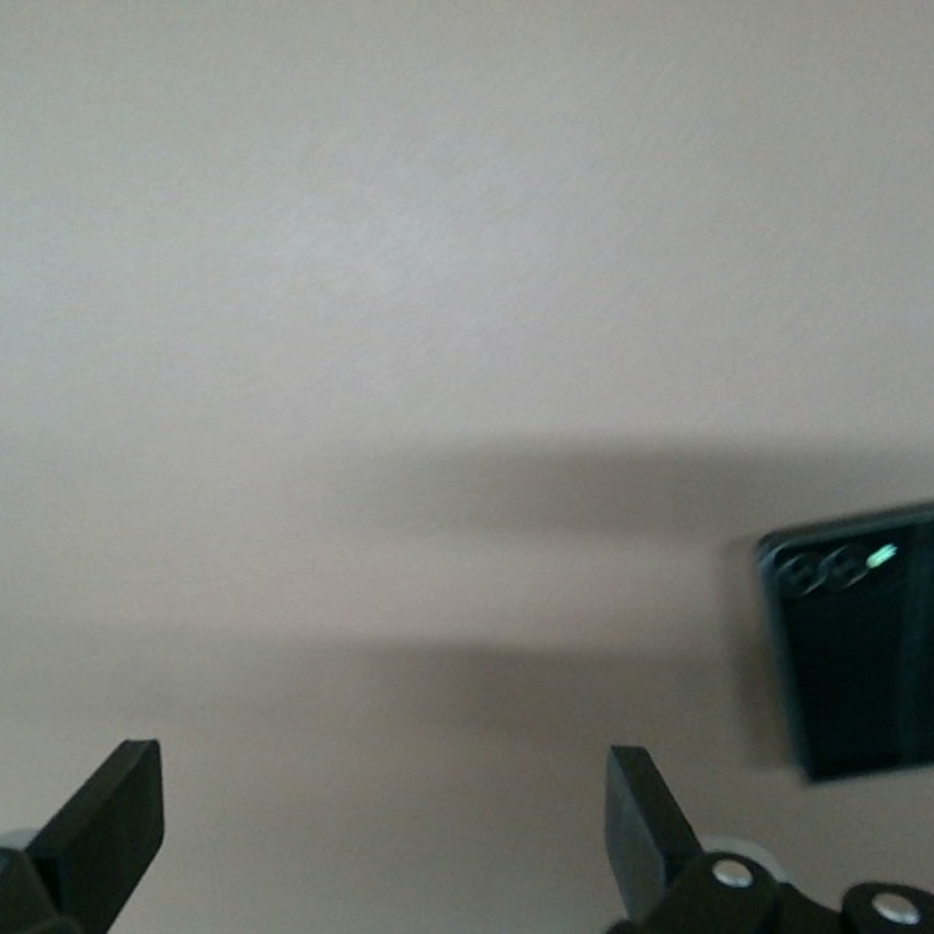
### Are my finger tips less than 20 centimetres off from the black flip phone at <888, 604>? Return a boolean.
true

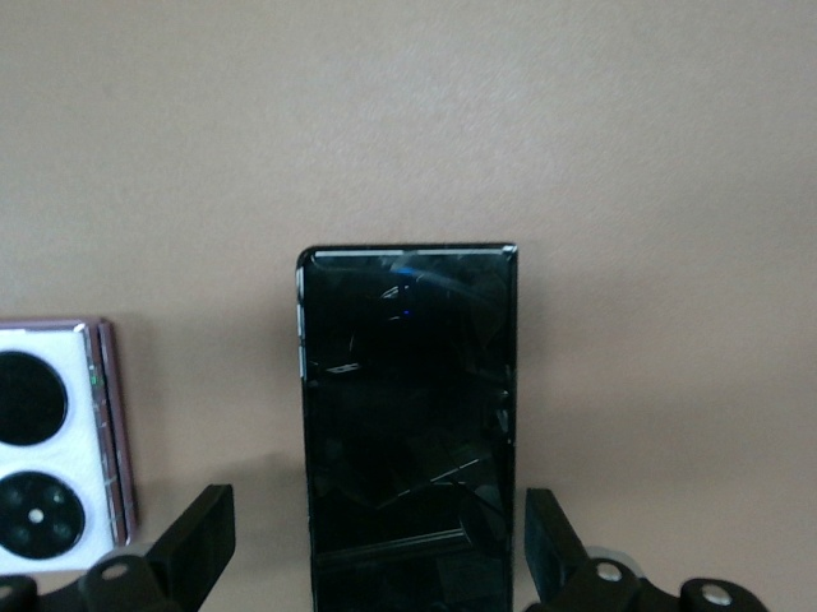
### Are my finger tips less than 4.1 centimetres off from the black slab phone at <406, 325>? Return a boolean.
false

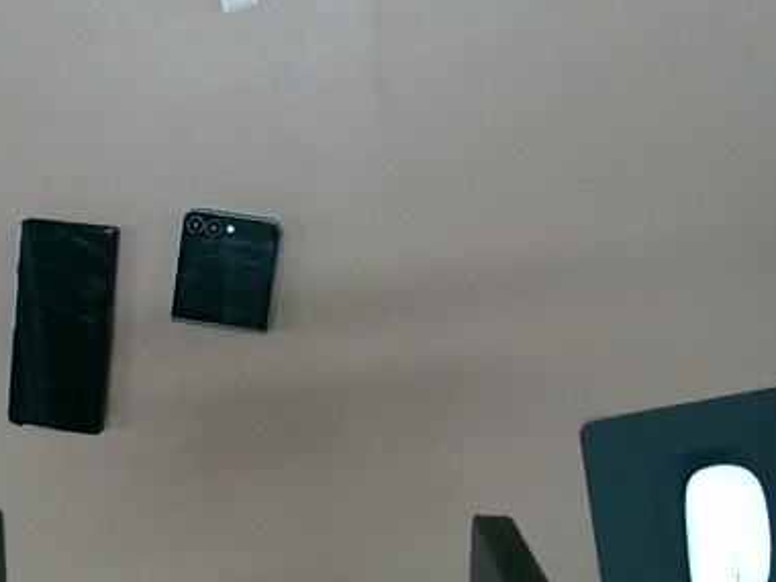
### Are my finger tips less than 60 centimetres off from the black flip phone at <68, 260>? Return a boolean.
true

